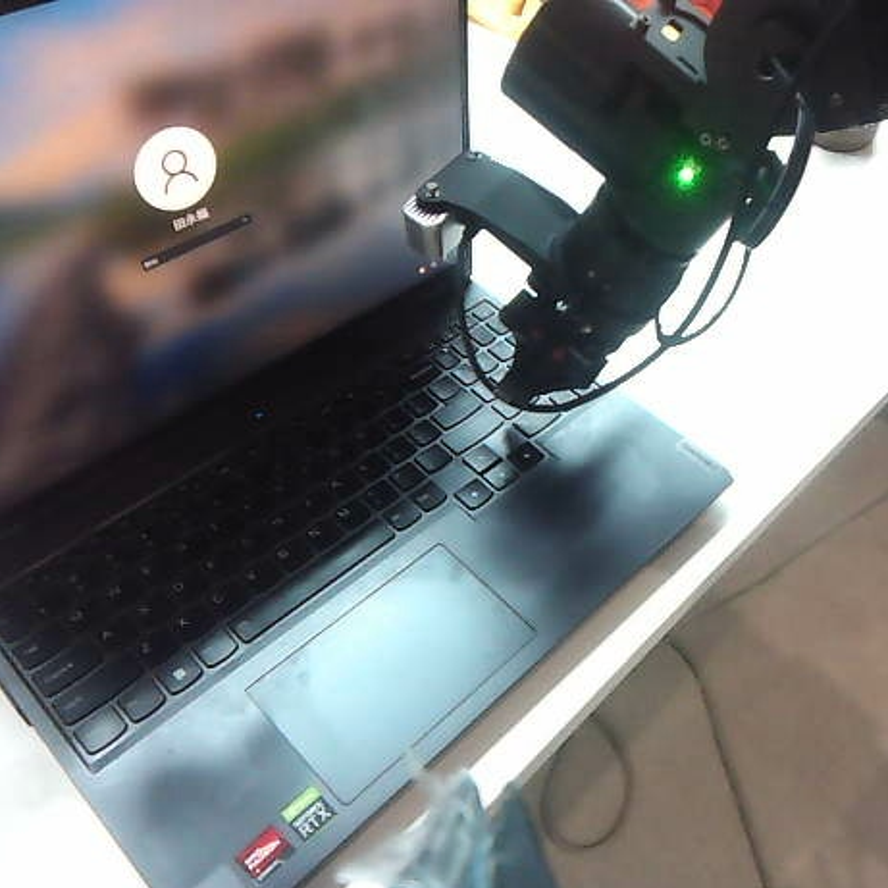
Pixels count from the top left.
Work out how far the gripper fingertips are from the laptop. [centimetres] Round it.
approximately 40 cm
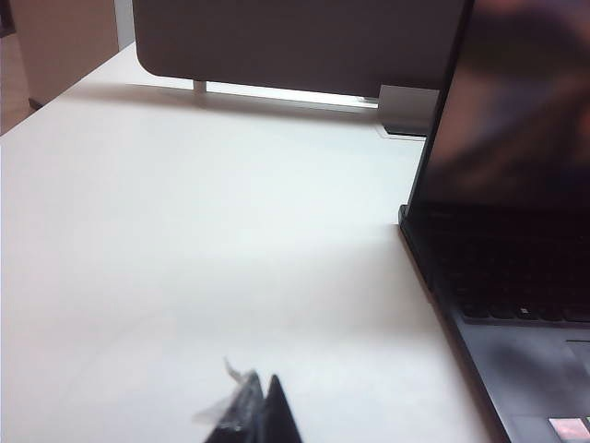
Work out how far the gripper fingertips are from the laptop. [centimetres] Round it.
approximately 37 cm
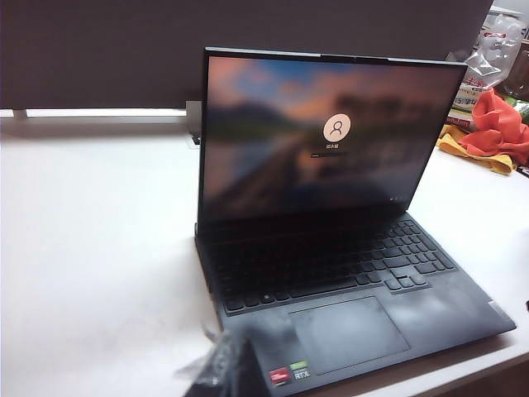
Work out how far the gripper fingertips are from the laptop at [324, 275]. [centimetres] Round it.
approximately 41 cm
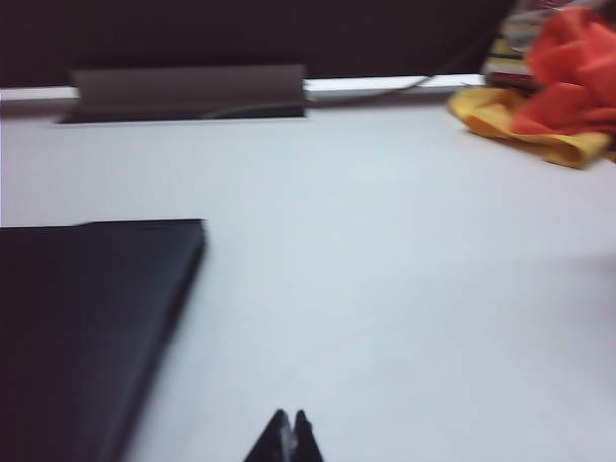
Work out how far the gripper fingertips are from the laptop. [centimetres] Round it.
approximately 26 cm
